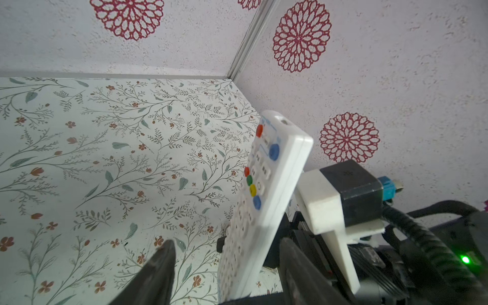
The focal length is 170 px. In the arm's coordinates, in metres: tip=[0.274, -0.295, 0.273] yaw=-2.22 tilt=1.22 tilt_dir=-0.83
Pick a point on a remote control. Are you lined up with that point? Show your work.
Remote control: at (282, 144)
Spot straight below the gripper: (154, 290)
Offset right in the picture ≈ 0.008 m
Offset up in the picture ≈ 0.037 m
Picture right, in the arm's axes = (cos(yaw), sin(yaw)) = (cos(-2.22), sin(-2.22)) = (-0.605, -0.797)
Picture up, in the arm's axes = (-sin(yaw), cos(yaw)) = (0.797, -0.605)
Move = offset right * picture right + offset up * picture up = 0.008 * (-0.605, -0.797) + 0.037 * (0.797, -0.605) = (0.025, -0.029) m
Goal = tip + move = (0.274, -0.295) + (0.025, -0.029) = (0.299, -0.324) m
Length of the move = sqrt(0.025^2 + (-0.029)^2) = 0.038 m
Lined up (within 0.02 m)? 0.038 >= 0.02, so no
